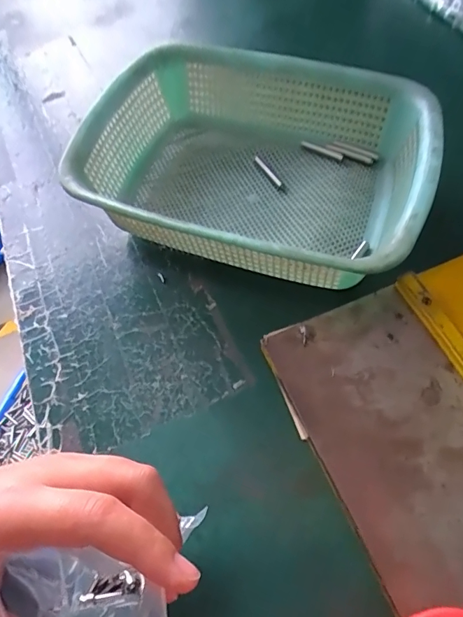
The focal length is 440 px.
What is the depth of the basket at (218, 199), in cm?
40.8
